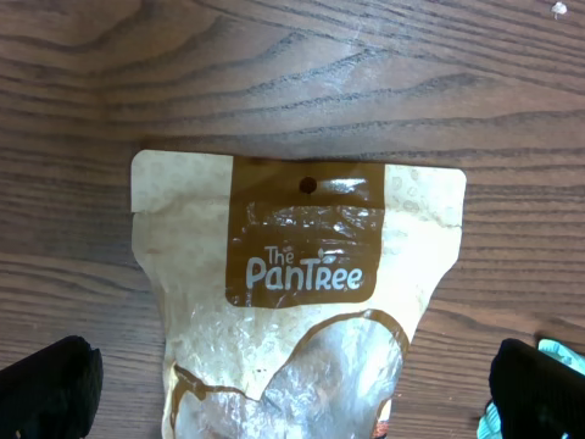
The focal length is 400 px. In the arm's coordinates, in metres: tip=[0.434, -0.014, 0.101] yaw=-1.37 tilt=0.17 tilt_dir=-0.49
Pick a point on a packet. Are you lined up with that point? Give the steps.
Packet: pixel (296, 251)
Going straight down, the gripper lands at: (261, 238)
Error right in the picture ≈ 0.015 m
Error up in the picture ≈ -0.006 m
Picture right, in the arm's axes = (cos(yaw), sin(yaw)) = (cos(-1.37), sin(-1.37)) = (0.199, -0.980)
Picture up, in the arm's axes = (-sin(yaw), cos(yaw)) = (0.980, 0.199)
Move = error right × picture right + error up × picture up = 0.015 × (0.199, -0.980) + (-0.006) × (0.980, 0.199) = (-0.003, -0.016) m
Goal = tip + move = (0.434, -0.014) + (-0.003, -0.016) = (0.431, -0.030) m
Distance to move = √((-0.003)² + (-0.016)²) = 0.016 m
Lined up (within 0.02 m)? 0.016 < 0.02, so yes
